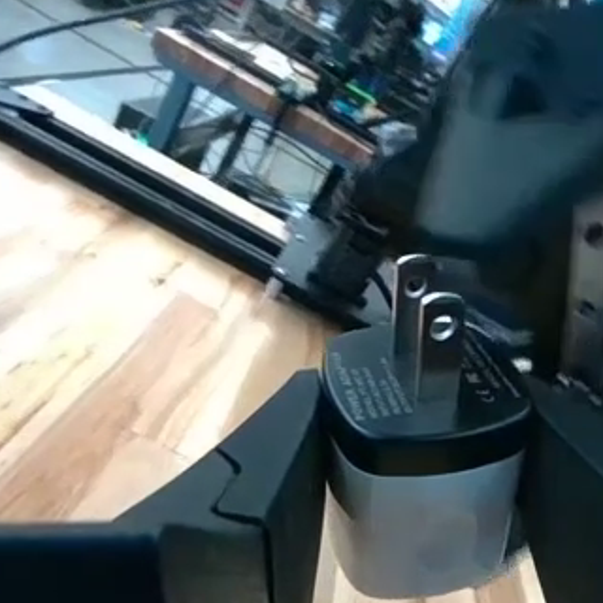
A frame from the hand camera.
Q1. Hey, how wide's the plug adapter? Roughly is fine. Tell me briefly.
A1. roughly 3 cm

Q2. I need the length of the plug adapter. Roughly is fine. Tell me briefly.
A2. About 5 cm, I think.

